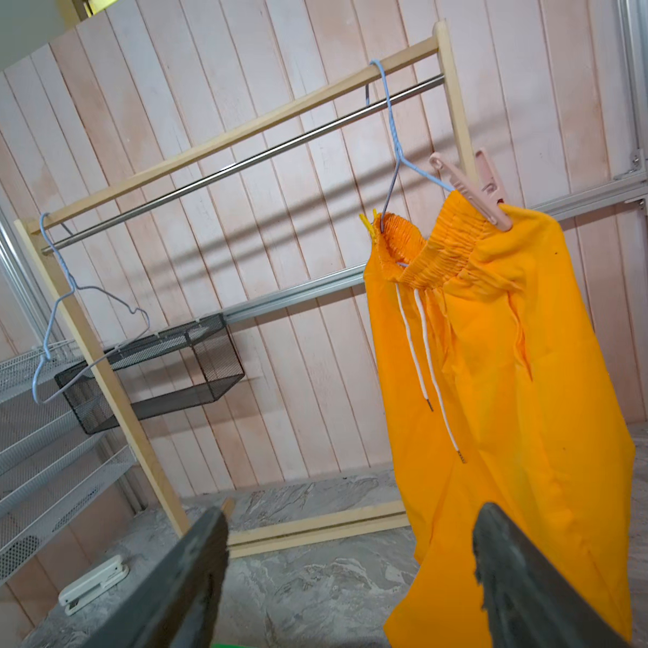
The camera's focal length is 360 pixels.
is the pink clothespin located at (474, 190) left of the jaws -> no
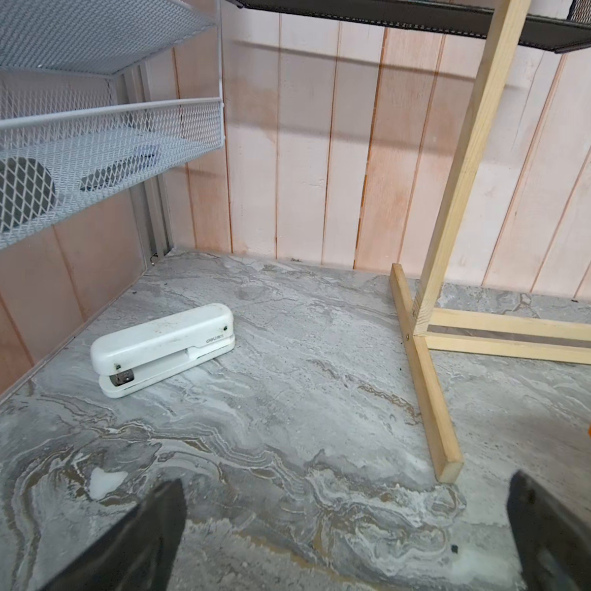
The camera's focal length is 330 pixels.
is the white stapler left of the jaws -> yes
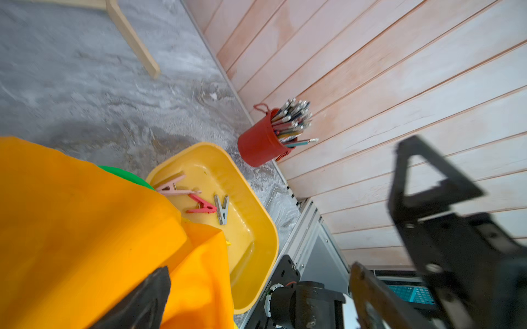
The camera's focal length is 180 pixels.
is the pink clothespin located at (171, 186) left of the jaws -> yes
